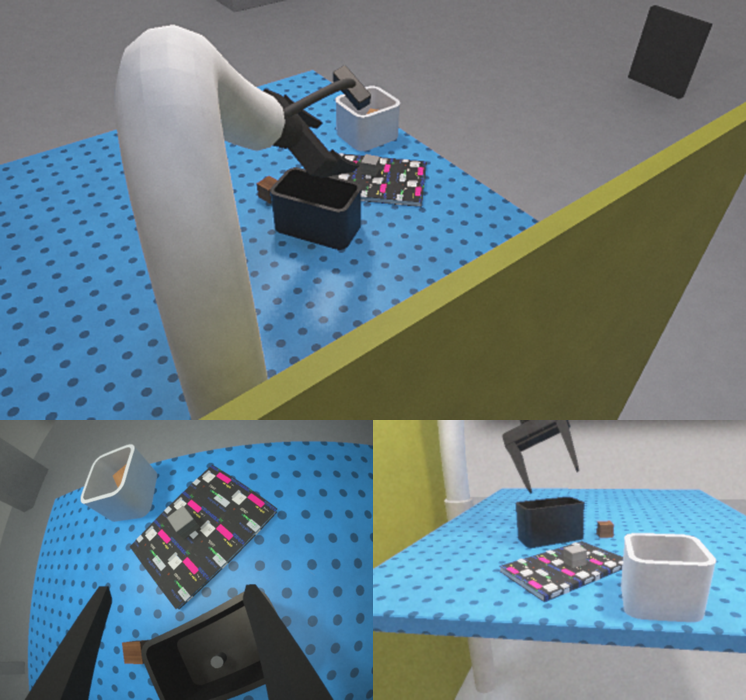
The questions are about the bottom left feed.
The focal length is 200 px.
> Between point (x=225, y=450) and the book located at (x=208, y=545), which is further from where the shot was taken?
point (x=225, y=450)
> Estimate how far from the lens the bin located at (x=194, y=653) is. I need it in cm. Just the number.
24.7
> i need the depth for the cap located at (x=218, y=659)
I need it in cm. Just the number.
21.0
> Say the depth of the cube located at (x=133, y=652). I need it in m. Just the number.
0.248
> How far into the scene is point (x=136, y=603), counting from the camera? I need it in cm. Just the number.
30.2
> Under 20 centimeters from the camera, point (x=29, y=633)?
no
